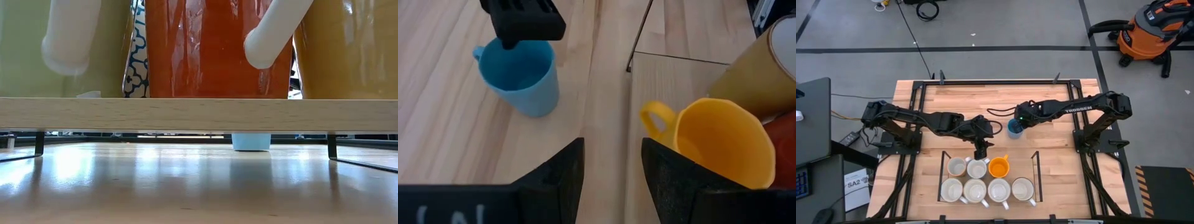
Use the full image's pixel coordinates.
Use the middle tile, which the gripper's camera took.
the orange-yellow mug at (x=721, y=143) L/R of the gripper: right
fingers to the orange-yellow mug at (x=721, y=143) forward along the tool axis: 3.8 inches
